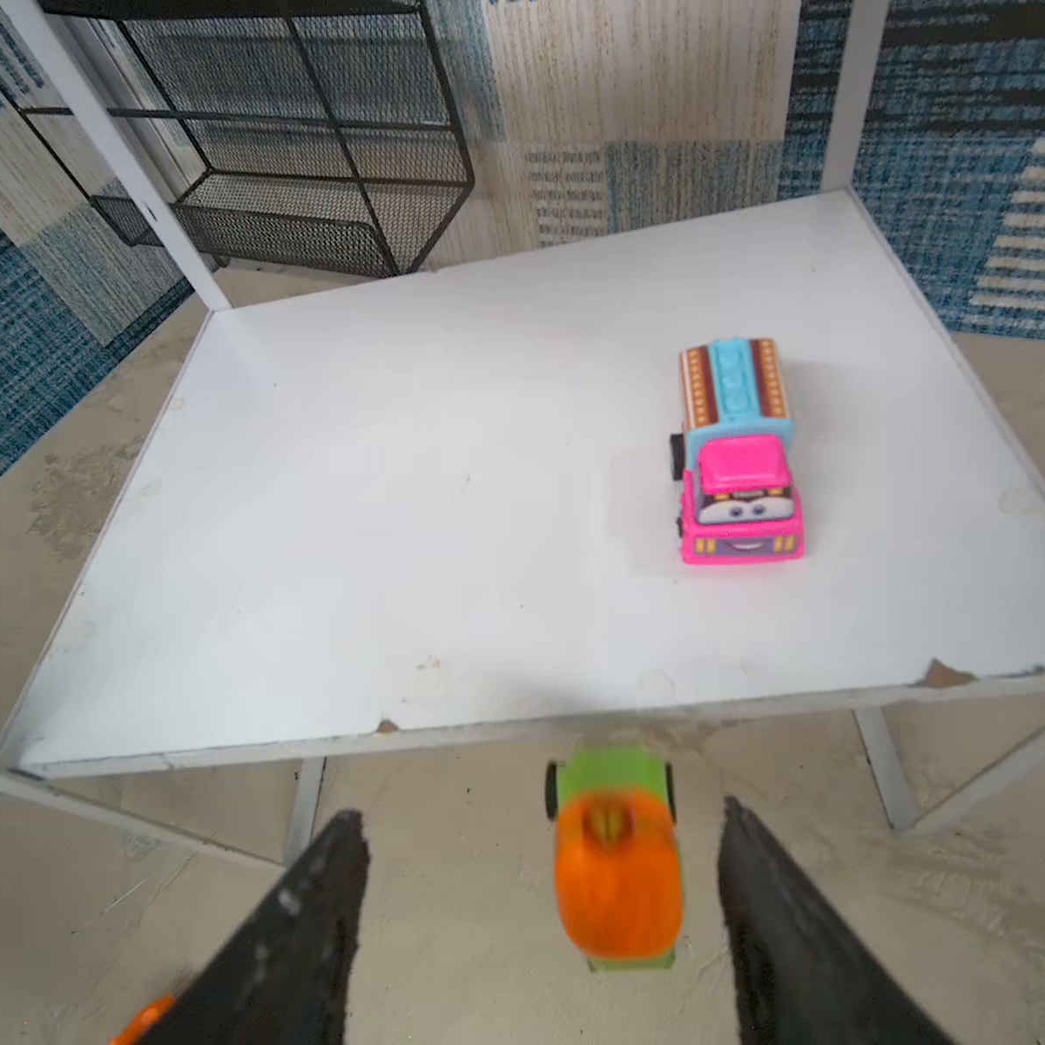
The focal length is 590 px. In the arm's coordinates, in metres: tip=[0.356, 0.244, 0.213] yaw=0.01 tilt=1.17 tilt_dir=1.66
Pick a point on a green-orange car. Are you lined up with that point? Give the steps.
Green-orange car: pixel (614, 869)
Going straight down, the gripper lands at: (573, 896)
Offset right in the image ≈ 0.009 m
Offset up in the image ≈ 0.004 m
Image right, in the arm's axes = (cos(yaw), sin(yaw)) = (cos(0.01), sin(0.01)) = (1.000, 0.010)
Image up, in the arm's axes = (-sin(yaw), cos(yaw)) = (-0.010, 1.000)
Move = offset right * image right + offset up * image up = 0.009 * (1.000, 0.010) + 0.004 * (-0.010, 1.000) = (0.009, 0.004) m
Goal = tip + move = (0.356, 0.244) + (0.009, 0.004) = (0.365, 0.248) m
Distance to move = sqrt(0.009^2 + 0.004^2) = 0.010 m
Lined up (within 0.02 m)? 0.010 < 0.02, so yes
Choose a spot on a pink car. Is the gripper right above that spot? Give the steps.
Pink car: pixel (738, 454)
Going straight down, the gripper lands at: (573, 896)
Offset right in the image ≈ 0.048 m
Offset up in the image ≈ 0.077 m
Image right, in the arm's axes = (cos(yaw), sin(yaw)) = (cos(0.01), sin(0.01)) = (1.000, 0.010)
Image up, in the arm's axes = (-sin(yaw), cos(yaw)) = (-0.010, 1.000)
Move = offset right * image right + offset up * image up = 0.048 * (1.000, 0.010) + 0.077 * (-0.010, 1.000) = (0.047, 0.077) m
Goal = tip + move = (0.356, 0.244) + (0.047, 0.077) = (0.403, 0.321) m
Distance to move = sqrt(0.047^2 + 0.077^2) = 0.090 m
Lined up (within 0.02 m)? 0.090 >= 0.02, so no
